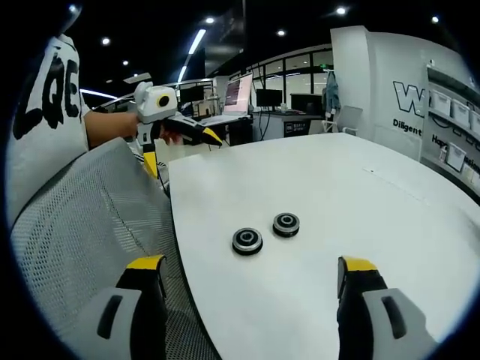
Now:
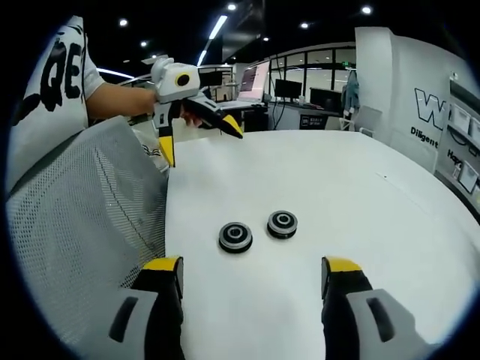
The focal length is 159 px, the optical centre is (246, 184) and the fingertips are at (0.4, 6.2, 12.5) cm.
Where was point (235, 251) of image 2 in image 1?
[248, 253]
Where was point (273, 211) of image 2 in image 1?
[276, 214]
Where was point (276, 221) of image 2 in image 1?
[280, 222]
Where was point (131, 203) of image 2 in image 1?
[137, 222]
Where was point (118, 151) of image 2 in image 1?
[121, 172]
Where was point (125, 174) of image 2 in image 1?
[130, 194]
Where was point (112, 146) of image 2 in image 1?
[115, 167]
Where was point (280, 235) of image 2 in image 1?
[286, 234]
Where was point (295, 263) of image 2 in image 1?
[304, 257]
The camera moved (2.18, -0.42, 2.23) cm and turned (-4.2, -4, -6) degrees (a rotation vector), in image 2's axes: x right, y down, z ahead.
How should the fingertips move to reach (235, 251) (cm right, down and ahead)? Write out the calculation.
Match in image 1: (248, 253)
Lens distortion: small
Without the rotation = (248, 253) rotated by (4.2, 4, 6) degrees = (252, 240)
Shift in x = 252 − 235 = 17 px
Pixels from centre = 252 − 246 = 6 px
Depth = (focal length × move right − pixels from centre × move ahead) / shift = (159 × 2.18 − 6 × 2.23) / 17 = (346.62 − 13.38) / 17 = 333.24 / 17 = 19.6 cm
Right of the camera ≈ -1.4 cm
Down from the camera ≈ 8.8 cm
From the fingertips = (right, down, depth) − fingertips = (-1.4, 8.8, 19.6) − (0.4, 6.2, 12.5) = (-1.8, 2.6, 7.1) cm
Would closing now pinch that exact spot? no
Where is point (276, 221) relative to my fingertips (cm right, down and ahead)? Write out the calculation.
Match in image 1: (280, 222)
Lens distortion: small
Without the rotation = (280, 222) rotated by (4.2, 4, 6) degrees = (288, 214)
Shift in x = 288 − 276 = 12 px
Pixels from centre = 288 − 246 = 42 px
Depth = (focal length × move right − pixels from centre × move ahead) / shift = (159 × 2.18 − 42 × 2.23) / 12 = (346.62 − 93.66) / 12 = 252.96 / 12 = 21.1 cm
Right of the camera ≈ 4.1 cm
Down from the camera ≈ 5.1 cm
From the fingertips = (right, down, depth) − fingertips = (4.1, 5.1, 21.1) − (0.4, 6.2, 12.5) = (3.7, -1.1, 8.6) cm
Would closing now pinch that exact spot? no
